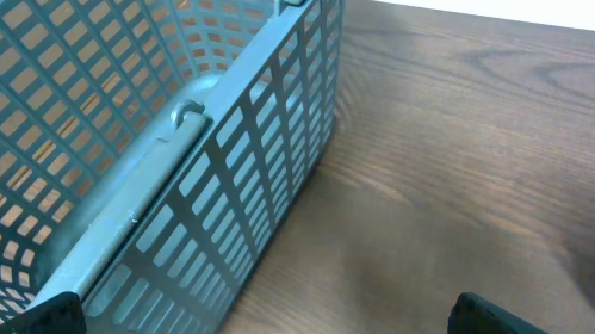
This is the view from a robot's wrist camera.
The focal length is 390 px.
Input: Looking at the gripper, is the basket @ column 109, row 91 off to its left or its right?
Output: Left, that's it.
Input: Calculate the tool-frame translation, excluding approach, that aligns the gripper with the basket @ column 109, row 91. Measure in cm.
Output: It's 18.3 centimetres left and 3.7 centimetres down.
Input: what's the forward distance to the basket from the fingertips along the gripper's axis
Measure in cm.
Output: 38.2 centimetres or so.
